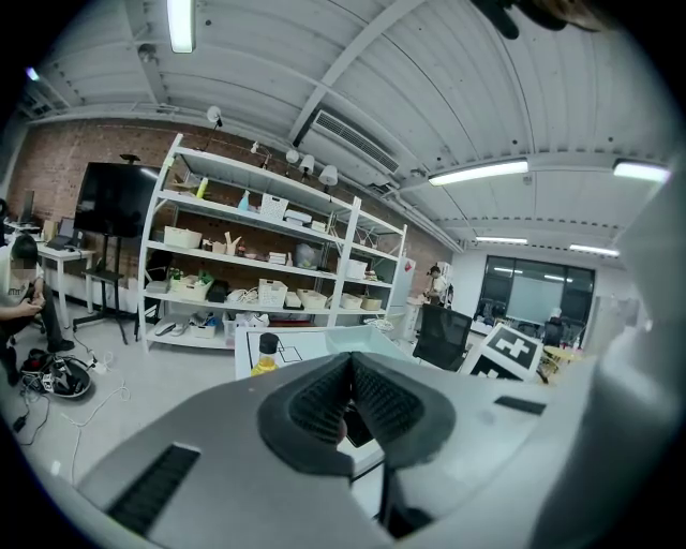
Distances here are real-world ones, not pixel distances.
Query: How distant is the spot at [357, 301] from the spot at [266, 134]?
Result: 2.48 m
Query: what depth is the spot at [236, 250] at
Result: 1.38 m
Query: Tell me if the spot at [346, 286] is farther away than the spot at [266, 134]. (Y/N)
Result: Y
